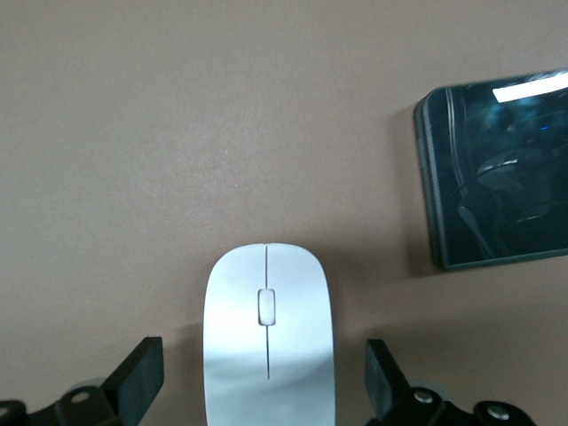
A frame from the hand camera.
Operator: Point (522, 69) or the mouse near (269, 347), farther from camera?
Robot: point (522, 69)
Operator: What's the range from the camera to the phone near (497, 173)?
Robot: 158 mm
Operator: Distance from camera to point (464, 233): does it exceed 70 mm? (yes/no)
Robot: yes
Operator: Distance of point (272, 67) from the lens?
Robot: 173 mm
